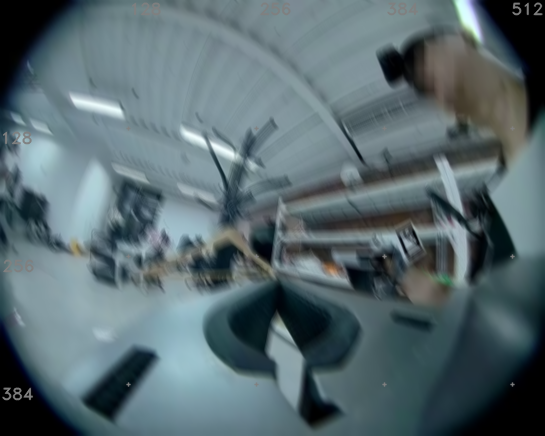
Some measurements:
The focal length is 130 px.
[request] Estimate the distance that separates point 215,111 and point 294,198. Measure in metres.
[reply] 2.21 meters.
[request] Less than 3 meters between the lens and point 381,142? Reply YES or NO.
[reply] YES.
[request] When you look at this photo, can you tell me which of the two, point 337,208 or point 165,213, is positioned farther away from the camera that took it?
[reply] Point 165,213.
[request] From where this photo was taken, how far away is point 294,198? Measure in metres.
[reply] 2.84 meters.
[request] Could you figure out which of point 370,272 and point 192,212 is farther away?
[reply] Point 192,212.
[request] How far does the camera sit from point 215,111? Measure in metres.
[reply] 1.42 meters.
